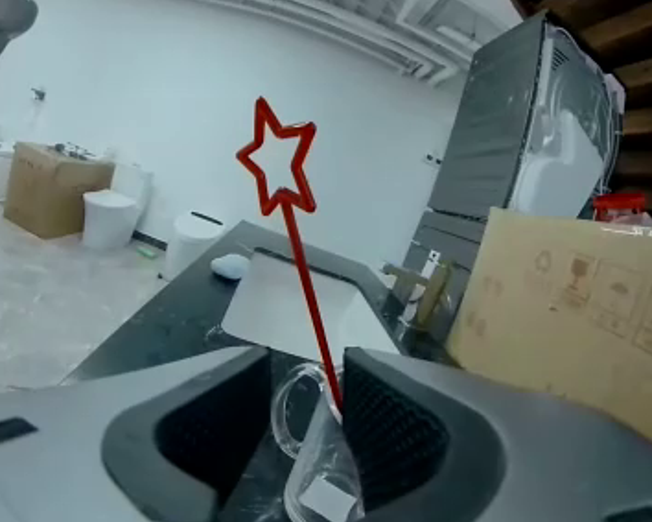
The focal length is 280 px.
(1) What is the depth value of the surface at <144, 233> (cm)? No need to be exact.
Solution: Around 244 centimeters.
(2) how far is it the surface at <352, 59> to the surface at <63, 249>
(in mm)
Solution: Around 3131 millimeters.
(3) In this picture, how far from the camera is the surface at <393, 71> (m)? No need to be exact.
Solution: Around 2.39 meters.
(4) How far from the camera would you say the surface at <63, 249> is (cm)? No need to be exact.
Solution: Around 164 centimeters.
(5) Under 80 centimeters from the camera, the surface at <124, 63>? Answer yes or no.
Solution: No.
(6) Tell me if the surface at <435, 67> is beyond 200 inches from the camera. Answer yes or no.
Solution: No.
